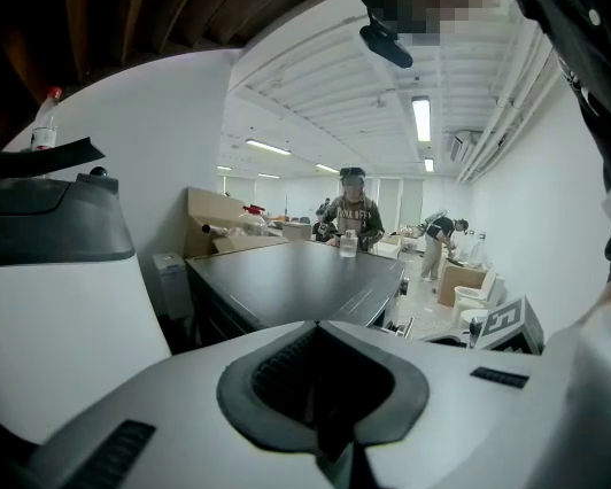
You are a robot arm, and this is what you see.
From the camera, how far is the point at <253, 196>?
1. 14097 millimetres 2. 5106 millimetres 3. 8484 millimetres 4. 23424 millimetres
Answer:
2
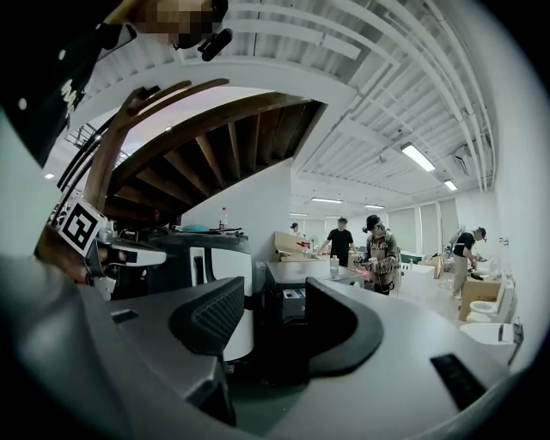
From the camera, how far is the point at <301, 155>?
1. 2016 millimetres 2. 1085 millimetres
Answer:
1
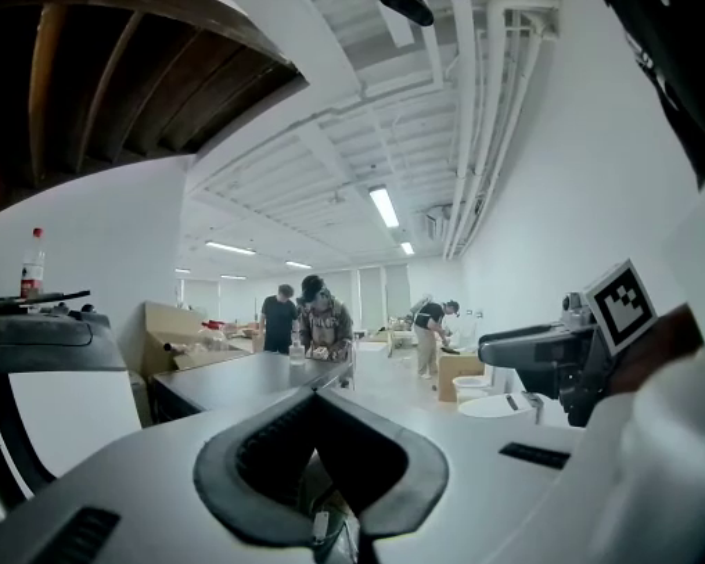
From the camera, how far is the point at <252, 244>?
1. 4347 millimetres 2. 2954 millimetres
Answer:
1
